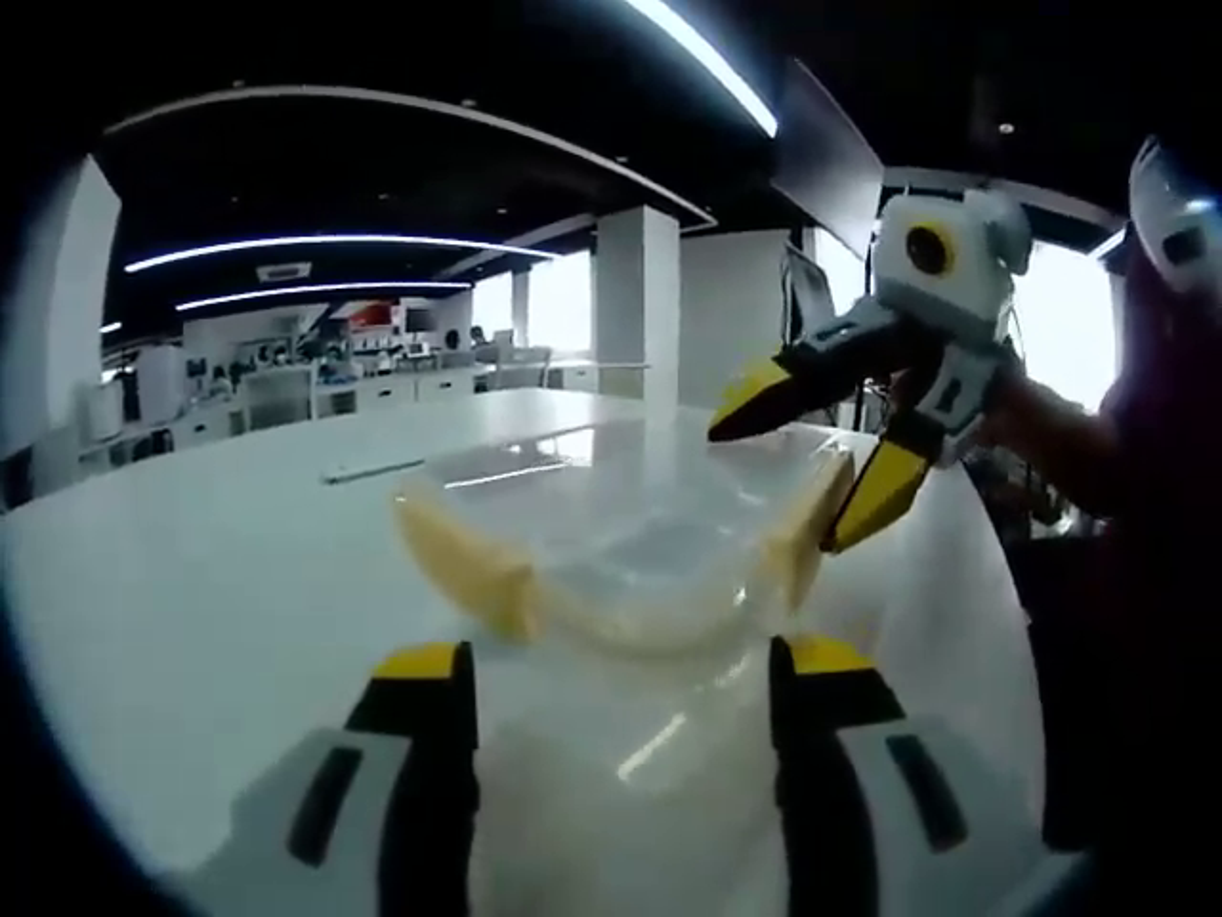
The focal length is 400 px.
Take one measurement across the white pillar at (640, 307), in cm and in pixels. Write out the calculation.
Real size ≈ 105.7 cm
Edge pixels: (594, 307), (678, 307)
Size in pixels = 678 - 594 = 84 px
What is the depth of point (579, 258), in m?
5.346
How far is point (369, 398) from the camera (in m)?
2.081
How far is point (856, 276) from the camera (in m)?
3.589
